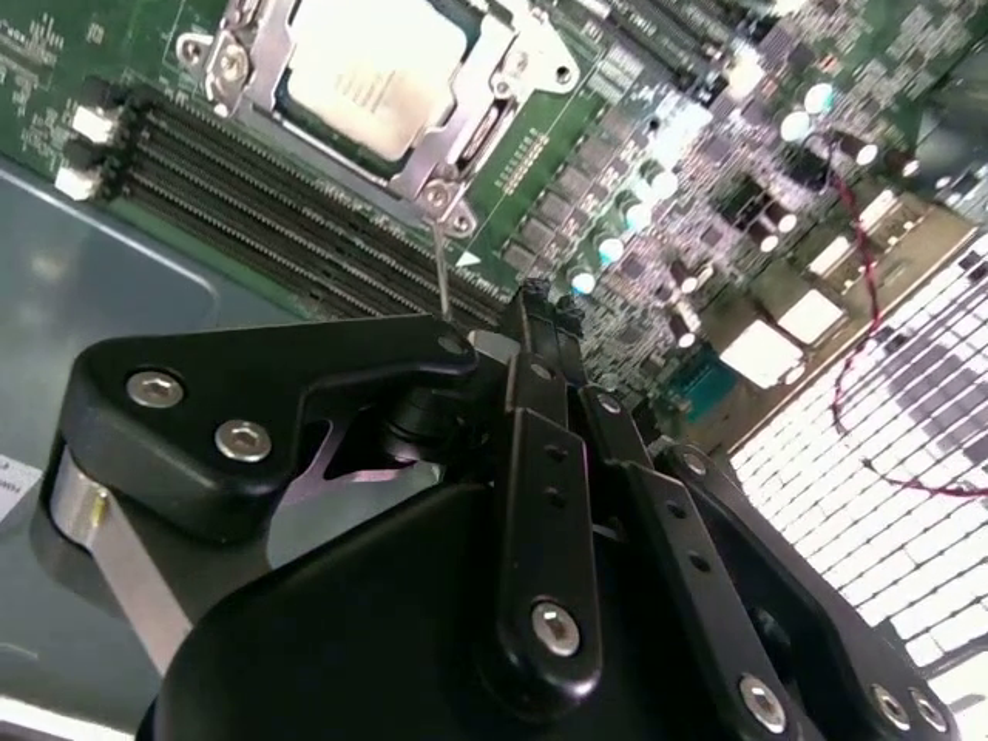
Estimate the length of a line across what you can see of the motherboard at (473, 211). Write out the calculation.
Physical size ≈ 26.4 cm
Opposite edges: (110, 211), (944, 211)
Size in the image = 944 - 110 = 834 px
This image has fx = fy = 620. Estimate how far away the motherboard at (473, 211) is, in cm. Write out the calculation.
Distance from the camera = focal length · physical size / size in the image = 620 · 26.4 / 834 = 19.6 cm
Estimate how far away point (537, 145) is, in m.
0.192
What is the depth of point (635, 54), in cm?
17.7
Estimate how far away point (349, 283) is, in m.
0.216
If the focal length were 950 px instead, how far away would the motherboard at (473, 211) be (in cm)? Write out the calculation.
Distance from the camera = focal length · physical size / size in the image = 950 · 26.4 / 834 = 30.1 cm
